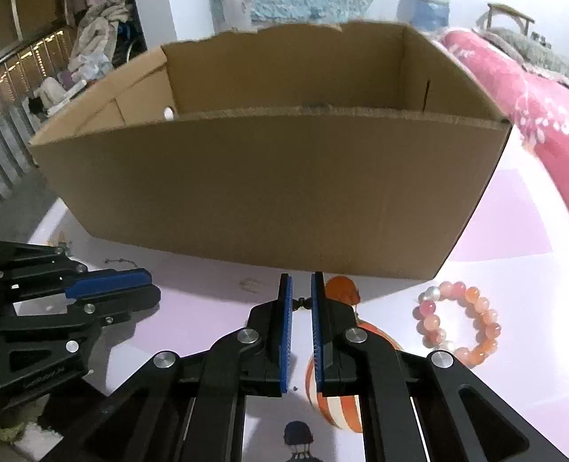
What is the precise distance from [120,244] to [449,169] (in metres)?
0.235

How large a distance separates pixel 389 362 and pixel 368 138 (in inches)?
2.72

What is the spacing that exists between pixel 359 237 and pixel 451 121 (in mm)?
72

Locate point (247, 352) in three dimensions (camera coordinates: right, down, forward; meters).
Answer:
(-0.011, 0.036, 0.074)

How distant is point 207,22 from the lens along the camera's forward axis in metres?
1.455

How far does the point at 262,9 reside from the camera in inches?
57.50

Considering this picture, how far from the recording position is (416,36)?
0.545 feet

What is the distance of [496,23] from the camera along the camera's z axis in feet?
3.318

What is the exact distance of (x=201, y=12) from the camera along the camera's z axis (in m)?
1.362

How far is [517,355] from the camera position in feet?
0.334

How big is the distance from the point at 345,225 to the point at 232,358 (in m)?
0.078

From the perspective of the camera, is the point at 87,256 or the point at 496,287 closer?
the point at 496,287

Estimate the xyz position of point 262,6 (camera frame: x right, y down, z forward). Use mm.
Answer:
(-193, -1555, 1440)

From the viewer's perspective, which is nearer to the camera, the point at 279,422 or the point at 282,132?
the point at 282,132

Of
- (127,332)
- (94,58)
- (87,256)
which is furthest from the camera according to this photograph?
(94,58)

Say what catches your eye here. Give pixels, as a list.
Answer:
- pink patterned blanket [565,137]

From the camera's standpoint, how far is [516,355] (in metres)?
0.102

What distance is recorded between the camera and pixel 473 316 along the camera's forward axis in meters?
0.129
